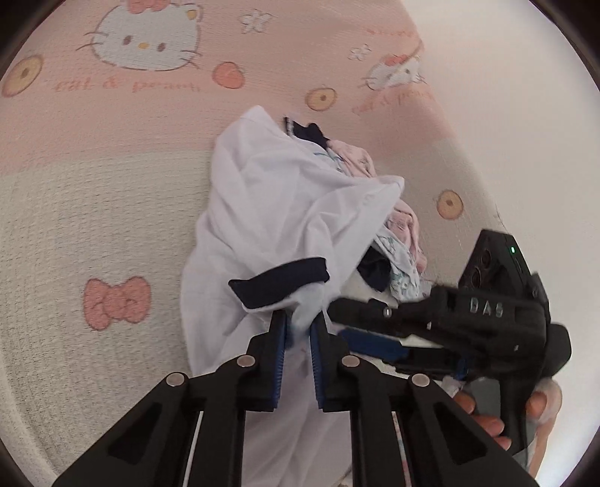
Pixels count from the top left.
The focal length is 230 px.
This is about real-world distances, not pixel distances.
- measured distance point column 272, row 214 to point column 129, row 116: 20.2 cm
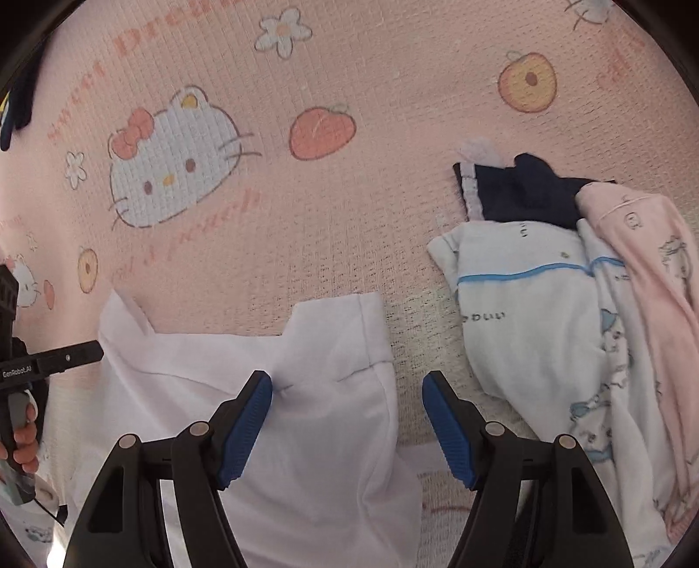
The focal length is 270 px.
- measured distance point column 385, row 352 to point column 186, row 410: 12.6 cm
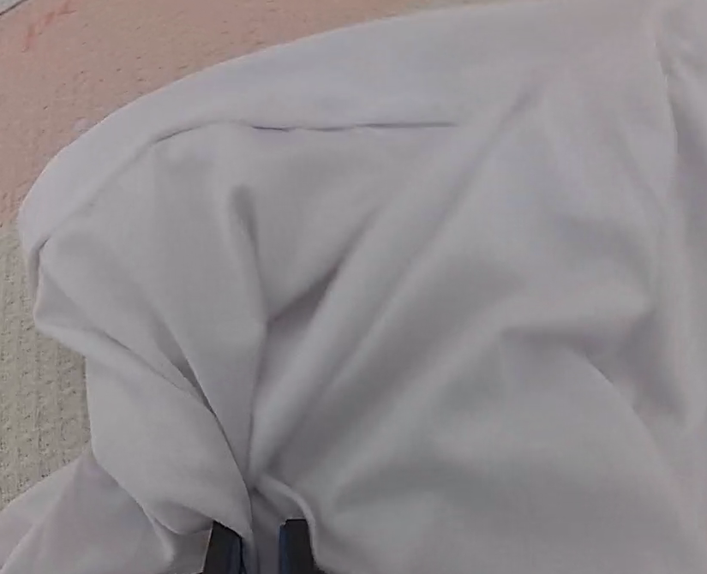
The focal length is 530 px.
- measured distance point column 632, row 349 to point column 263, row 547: 8.9 cm
